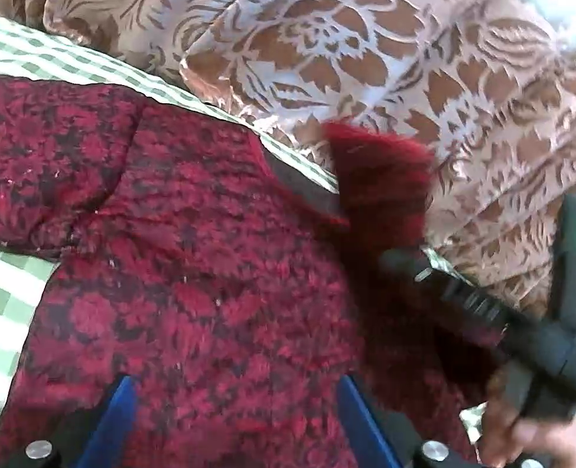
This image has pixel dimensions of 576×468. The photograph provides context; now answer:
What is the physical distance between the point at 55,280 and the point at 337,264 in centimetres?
21.8

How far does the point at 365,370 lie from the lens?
0.813ft

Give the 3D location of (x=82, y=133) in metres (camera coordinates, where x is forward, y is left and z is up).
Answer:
(0.196, 0.125, 0.068)

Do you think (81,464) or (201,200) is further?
(201,200)

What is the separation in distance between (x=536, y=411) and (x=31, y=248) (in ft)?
0.998

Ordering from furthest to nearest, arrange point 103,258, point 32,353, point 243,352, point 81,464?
1. point 243,352
2. point 103,258
3. point 32,353
4. point 81,464

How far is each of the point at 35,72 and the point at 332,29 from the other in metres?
0.300

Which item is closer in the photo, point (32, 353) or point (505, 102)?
point (32, 353)

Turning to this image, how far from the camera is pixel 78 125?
198 millimetres

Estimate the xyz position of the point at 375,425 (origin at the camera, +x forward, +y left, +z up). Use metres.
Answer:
(0.083, -0.024, -0.048)

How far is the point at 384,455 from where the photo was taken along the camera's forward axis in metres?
0.073

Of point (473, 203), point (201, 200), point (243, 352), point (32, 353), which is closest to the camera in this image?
point (32, 353)

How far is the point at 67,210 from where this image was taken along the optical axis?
0.541 ft

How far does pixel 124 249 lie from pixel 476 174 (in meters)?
0.458

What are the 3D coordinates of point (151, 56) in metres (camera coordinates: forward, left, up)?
(0.363, 0.147, 0.210)

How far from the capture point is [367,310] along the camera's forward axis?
0.291 metres

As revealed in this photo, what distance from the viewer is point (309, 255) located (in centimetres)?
28.0

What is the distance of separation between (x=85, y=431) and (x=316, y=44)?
1.360 ft

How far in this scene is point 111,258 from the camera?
0.504 feet

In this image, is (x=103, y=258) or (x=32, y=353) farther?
(x=103, y=258)

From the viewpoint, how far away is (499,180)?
0.413m

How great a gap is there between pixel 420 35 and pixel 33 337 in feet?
1.404

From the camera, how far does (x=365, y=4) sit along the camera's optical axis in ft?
1.079
